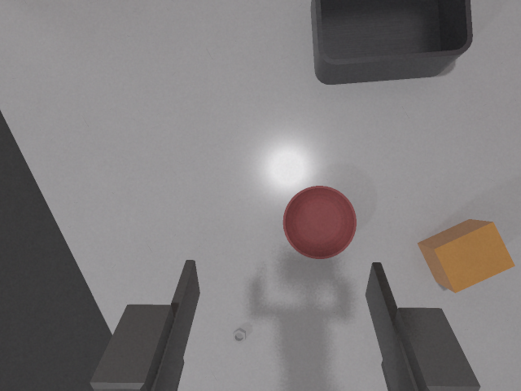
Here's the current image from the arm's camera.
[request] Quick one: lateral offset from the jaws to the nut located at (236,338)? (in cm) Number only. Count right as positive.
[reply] -6.0
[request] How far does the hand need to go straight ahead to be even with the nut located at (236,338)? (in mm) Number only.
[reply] 184
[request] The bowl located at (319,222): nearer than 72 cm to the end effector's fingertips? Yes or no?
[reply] yes
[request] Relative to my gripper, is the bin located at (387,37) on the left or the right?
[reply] right
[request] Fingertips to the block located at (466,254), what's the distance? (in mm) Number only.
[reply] 337
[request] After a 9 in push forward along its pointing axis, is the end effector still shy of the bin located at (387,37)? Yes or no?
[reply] yes
